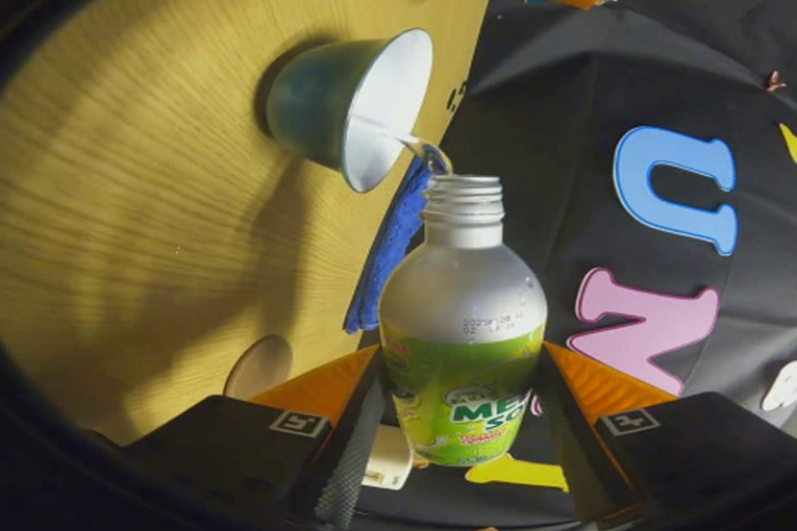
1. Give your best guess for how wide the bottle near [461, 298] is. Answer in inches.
Roughly 2.3 in.
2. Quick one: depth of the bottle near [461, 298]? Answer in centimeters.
About 10.7 cm from the camera.
